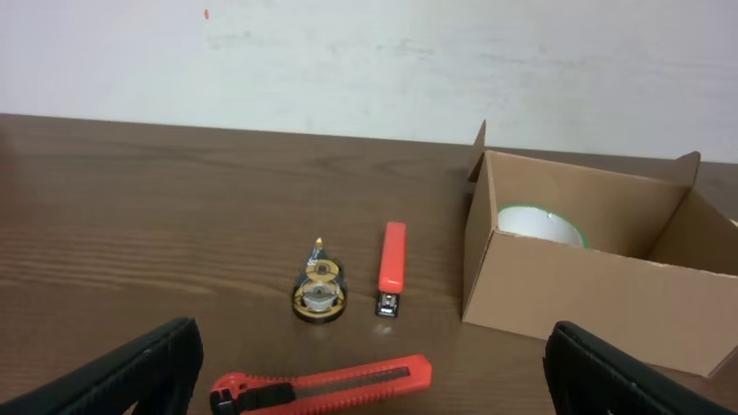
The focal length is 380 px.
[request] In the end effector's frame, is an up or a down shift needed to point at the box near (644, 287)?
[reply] You'd move down.
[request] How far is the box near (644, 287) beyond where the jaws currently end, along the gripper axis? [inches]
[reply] Still 5.2 in.
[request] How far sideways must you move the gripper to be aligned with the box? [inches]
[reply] 7.2 in right to line up with the box.
